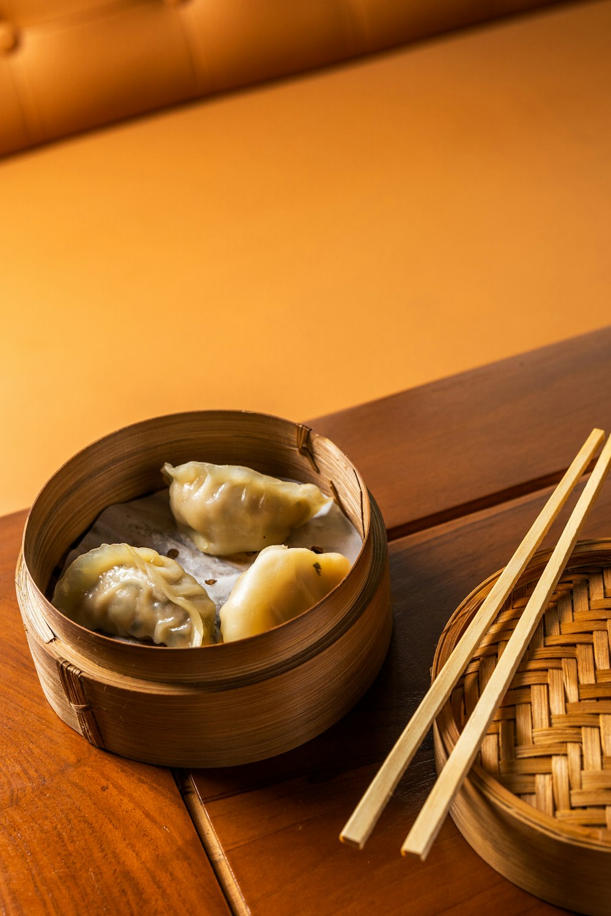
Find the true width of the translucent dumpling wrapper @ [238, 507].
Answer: 0.042 m
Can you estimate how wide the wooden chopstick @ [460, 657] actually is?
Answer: 0.006 m
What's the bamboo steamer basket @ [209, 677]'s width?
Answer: 0.161 m
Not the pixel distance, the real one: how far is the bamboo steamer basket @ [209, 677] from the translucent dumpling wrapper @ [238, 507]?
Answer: 0.130 m
